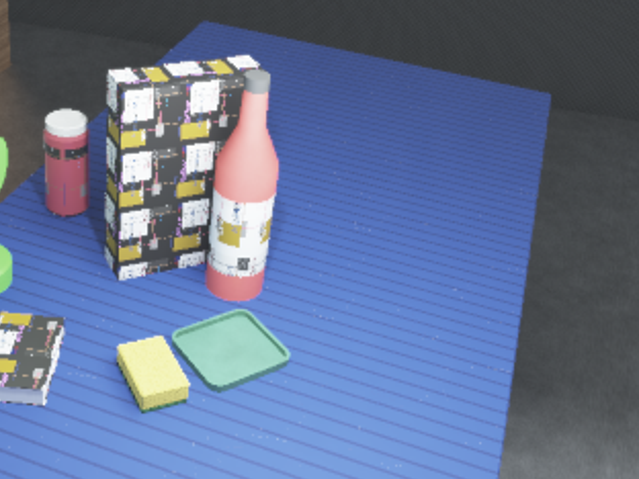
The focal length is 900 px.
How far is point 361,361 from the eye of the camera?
3.611 ft

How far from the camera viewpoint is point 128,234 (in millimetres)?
1120

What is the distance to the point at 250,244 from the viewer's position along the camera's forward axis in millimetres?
1111

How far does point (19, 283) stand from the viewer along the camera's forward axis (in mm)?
1119

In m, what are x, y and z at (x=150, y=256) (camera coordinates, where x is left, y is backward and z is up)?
(0.220, -1.159, -0.023)

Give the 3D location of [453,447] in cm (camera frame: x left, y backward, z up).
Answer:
(-14.4, -100.9, -22.6)

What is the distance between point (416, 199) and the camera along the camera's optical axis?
1433 millimetres

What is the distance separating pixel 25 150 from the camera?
8.686 ft

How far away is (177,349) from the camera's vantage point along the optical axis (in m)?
1.059

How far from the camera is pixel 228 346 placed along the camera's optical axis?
1.079m

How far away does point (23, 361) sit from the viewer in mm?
973

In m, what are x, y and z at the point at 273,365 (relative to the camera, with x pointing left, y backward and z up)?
(0.054, -1.054, -0.147)
